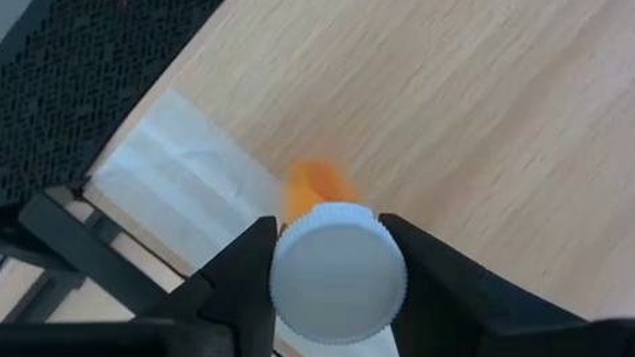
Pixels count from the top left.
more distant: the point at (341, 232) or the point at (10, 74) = point at (10, 74)
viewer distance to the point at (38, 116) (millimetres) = 544
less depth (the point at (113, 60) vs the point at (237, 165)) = point at (237, 165)
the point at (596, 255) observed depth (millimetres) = 163
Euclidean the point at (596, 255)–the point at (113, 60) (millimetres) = 554
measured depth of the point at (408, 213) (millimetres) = 157
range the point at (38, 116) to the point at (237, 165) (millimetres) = 522
